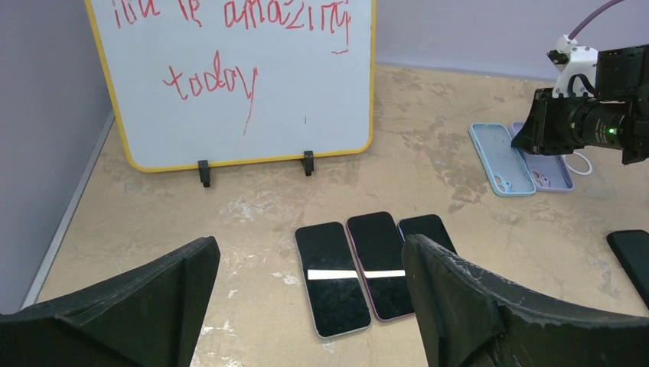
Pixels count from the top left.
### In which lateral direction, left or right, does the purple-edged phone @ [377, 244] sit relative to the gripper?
Right

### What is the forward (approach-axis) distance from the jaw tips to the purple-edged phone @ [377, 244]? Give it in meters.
0.166 m

